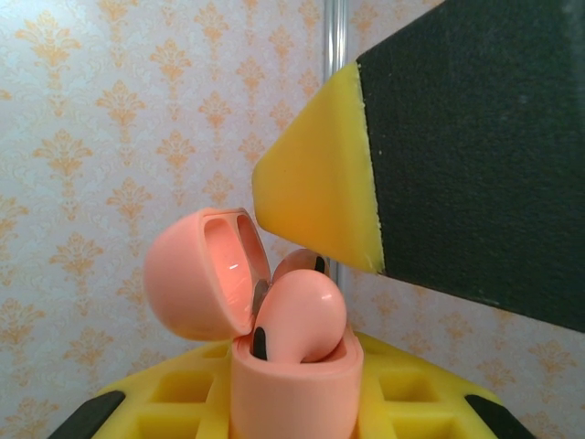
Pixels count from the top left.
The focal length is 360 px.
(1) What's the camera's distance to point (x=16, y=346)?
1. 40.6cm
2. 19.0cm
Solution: 1. 40.6cm
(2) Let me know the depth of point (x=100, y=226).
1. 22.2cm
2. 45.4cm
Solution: 2. 45.4cm
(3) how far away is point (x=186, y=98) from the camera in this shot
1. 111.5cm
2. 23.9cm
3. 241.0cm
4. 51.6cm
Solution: 4. 51.6cm
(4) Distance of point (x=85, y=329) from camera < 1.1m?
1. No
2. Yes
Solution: 2. Yes
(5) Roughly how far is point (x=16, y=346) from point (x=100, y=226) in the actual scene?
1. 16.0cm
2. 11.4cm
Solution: 1. 16.0cm
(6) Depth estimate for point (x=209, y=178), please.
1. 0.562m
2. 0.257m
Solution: 1. 0.562m
